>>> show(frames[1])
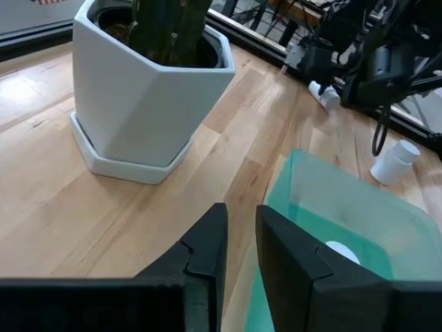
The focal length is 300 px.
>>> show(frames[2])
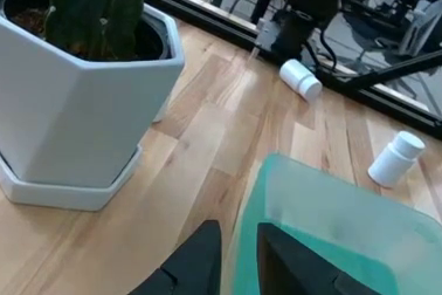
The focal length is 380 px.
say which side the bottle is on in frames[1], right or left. Right
